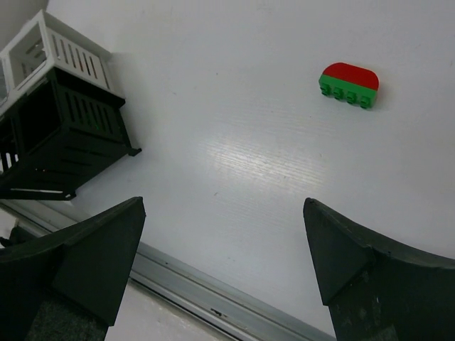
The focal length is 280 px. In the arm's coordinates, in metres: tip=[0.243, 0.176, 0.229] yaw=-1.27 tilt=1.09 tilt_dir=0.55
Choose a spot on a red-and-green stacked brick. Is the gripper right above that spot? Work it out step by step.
Red-and-green stacked brick: pixel (350, 86)
Where the gripper would land: (304, 211)
Offset right in the picture ≈ 0.062 m
Offset up in the picture ≈ 0.136 m
Picture right, in the arm's axes = (cos(yaw), sin(yaw)) = (cos(-1.27), sin(-1.27)) = (0.296, -0.955)
Picture up, in the arm's axes = (-sin(yaw), cos(yaw)) = (0.955, 0.296)
Move = offset right × picture right + offset up × picture up = 0.062 × (0.296, -0.955) + 0.136 × (0.955, 0.296) = (0.148, -0.019) m
New position = tip + move = (0.243, 0.176) + (0.148, -0.019) = (0.391, 0.157) m
Distance to move = √(0.148² + (-0.019)²) = 0.149 m
Lined up (within 0.02 m)? 0.149 ≥ 0.02, so no
